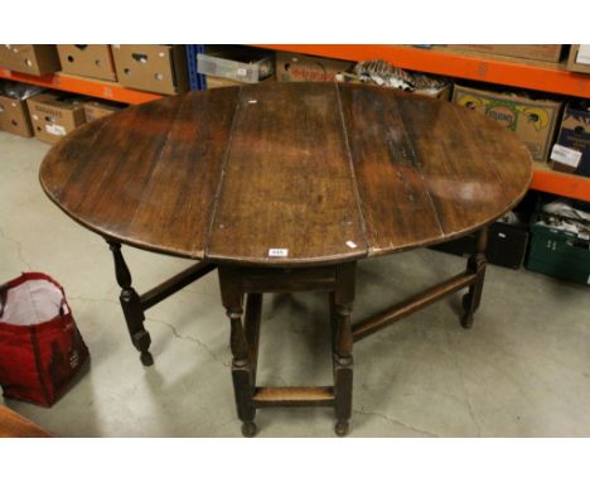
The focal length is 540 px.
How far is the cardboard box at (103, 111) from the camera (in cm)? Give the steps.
Endpoints: (84, 115), (121, 108)
Physical size ~ 24.9 cm
Size in the image = sqrt((121 - 84)**2 + (115 - 108)**2) = 38 px
Distance = focal length * physical size / size in the image = 540 * 24.9 / 38 = 353.8 cm
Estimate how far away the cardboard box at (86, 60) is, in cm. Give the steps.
Endpoints: (59, 62), (113, 62)
Physical size ~ 33.8 cm
Size in the image = 113 - 59 = 54 px
Distance = focal length * physical size / size in the image = 540 * 33.8 / 54 = 338.0 cm
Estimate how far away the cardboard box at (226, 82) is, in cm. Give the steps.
Endpoints: (205, 80), (275, 80)
Physical size ~ 37.6 cm
Size in the image = 275 - 205 = 70 px
Distance = focal length * physical size / size in the image = 540 * 37.6 / 70 = 290.1 cm
